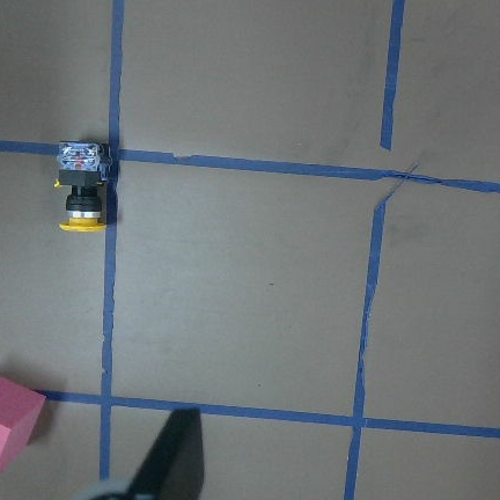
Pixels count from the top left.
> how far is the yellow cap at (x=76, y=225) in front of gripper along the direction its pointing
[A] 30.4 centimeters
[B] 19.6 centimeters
[A] 30.4 centimeters
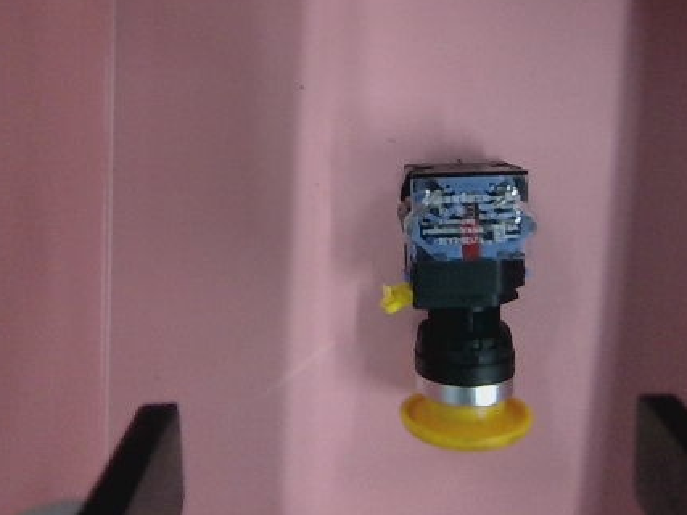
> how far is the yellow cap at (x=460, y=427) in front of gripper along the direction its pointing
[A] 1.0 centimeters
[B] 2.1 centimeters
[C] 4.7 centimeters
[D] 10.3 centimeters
[C] 4.7 centimeters
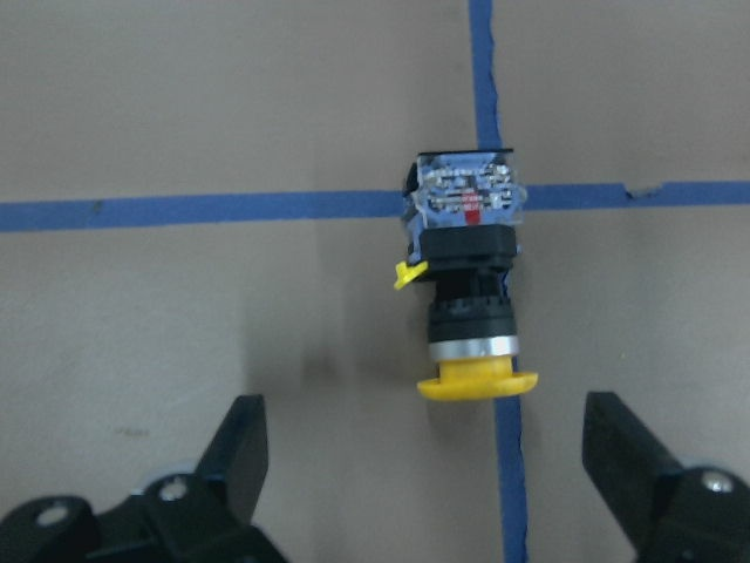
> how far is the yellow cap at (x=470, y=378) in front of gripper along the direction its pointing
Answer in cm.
1.0 centimeters
